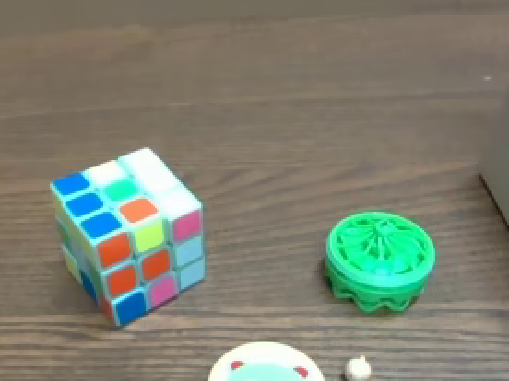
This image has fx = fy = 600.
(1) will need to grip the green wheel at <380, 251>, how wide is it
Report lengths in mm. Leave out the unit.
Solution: 51
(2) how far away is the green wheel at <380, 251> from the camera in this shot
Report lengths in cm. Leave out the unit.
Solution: 29.5
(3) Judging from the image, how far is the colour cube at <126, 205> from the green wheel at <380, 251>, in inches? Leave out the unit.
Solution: 5.0
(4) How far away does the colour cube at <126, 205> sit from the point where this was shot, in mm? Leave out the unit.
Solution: 280
